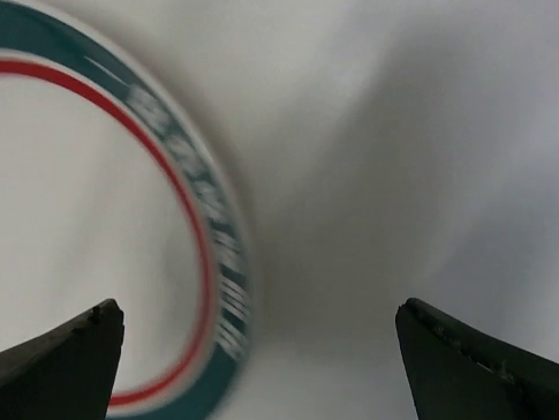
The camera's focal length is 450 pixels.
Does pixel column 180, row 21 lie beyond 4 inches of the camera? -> Yes.
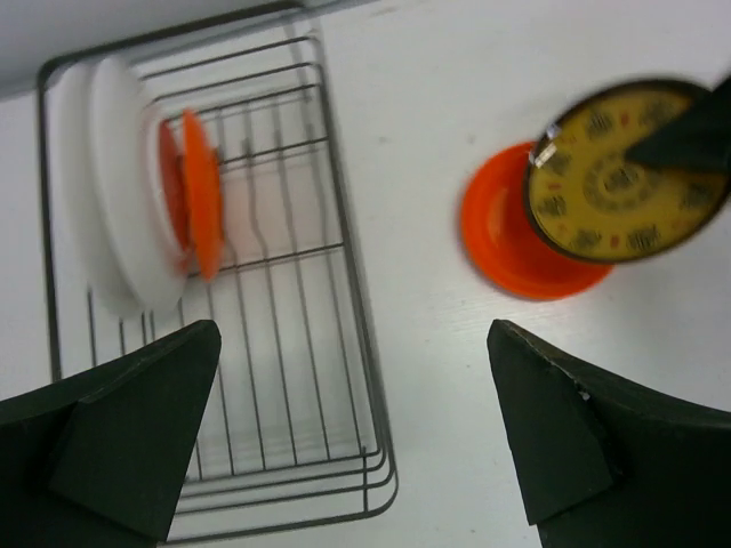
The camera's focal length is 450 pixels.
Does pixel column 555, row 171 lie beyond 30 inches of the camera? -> No.
